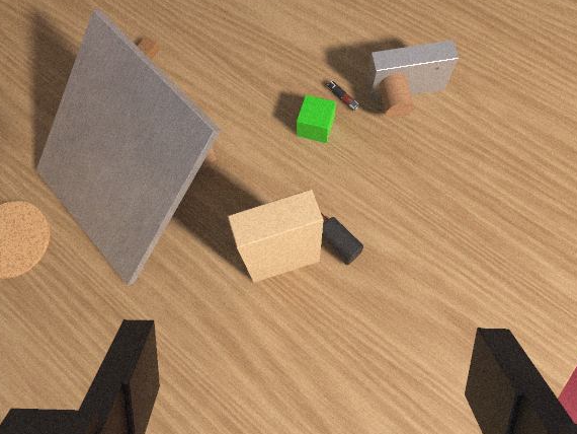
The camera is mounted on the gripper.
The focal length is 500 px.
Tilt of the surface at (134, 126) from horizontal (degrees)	43
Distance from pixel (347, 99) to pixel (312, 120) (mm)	62
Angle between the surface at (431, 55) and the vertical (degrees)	90
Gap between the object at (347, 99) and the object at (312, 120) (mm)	19
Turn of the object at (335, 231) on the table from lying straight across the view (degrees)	47
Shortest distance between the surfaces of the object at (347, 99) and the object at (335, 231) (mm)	132
